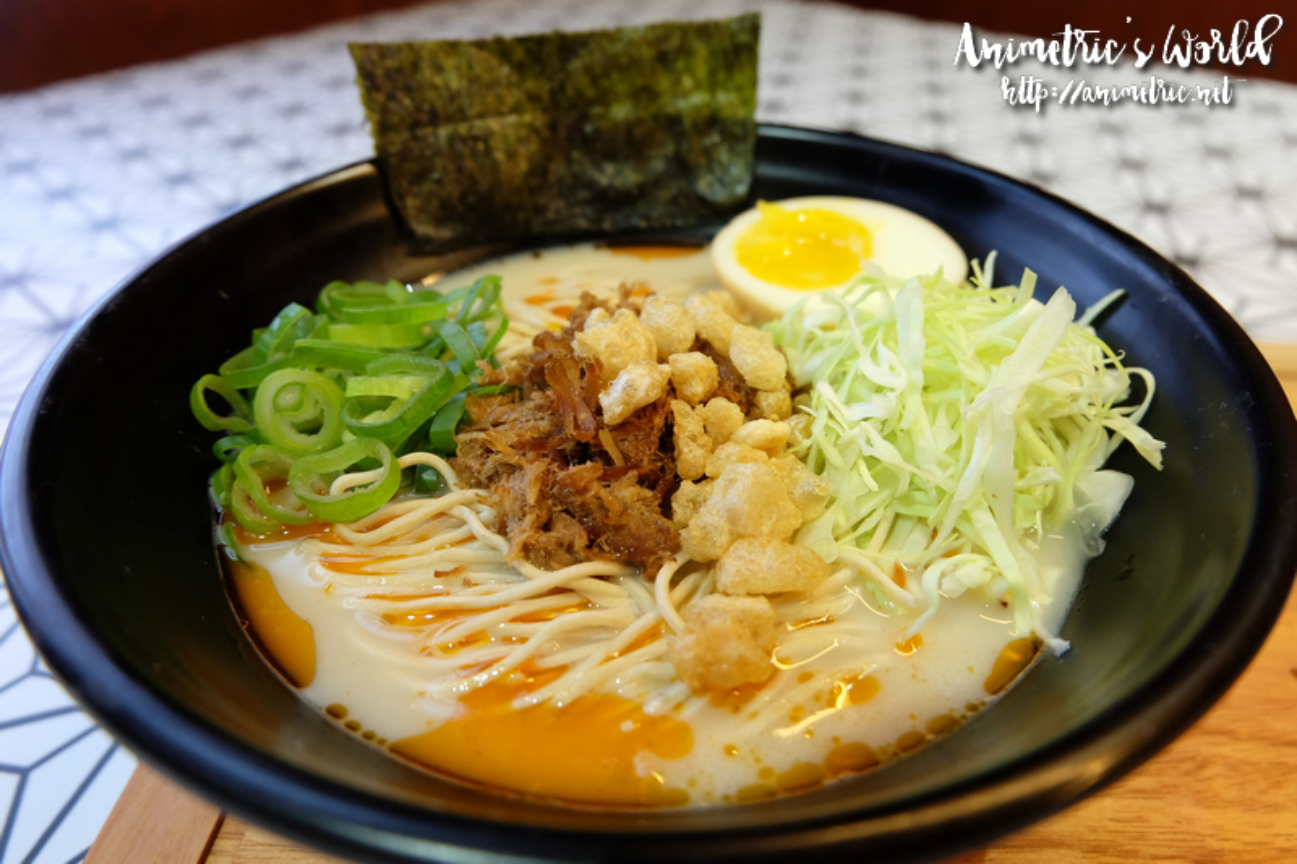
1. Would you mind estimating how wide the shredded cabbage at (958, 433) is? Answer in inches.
2.6 inches
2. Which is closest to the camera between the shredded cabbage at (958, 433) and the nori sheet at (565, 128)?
the shredded cabbage
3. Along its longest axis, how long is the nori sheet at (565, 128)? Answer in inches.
3.8 inches
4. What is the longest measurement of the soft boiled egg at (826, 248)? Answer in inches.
2.2 inches
